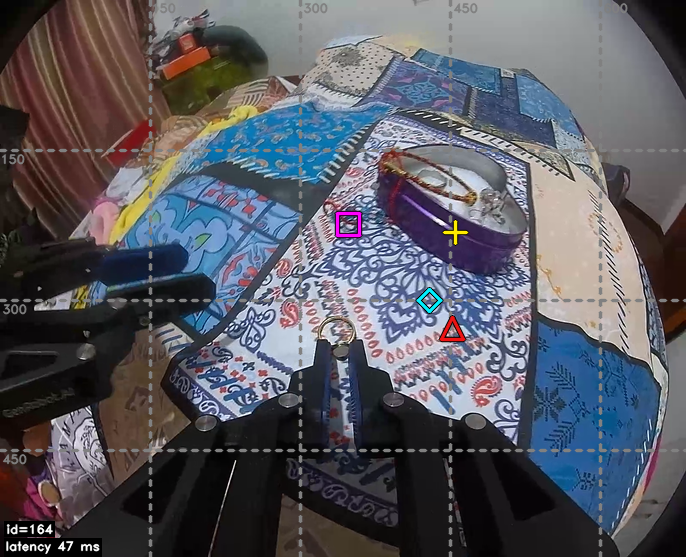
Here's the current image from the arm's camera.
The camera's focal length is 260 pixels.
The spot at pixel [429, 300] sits 13.3 centimeters from the camera.
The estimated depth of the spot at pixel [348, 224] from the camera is 17.1 centimeters.
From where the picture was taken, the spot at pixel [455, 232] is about 13.1 centimeters away.
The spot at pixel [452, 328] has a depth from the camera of 12.3 centimeters.
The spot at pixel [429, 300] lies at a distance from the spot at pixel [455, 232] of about 4.0 centimeters.
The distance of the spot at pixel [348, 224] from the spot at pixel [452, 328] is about 9.3 centimeters.
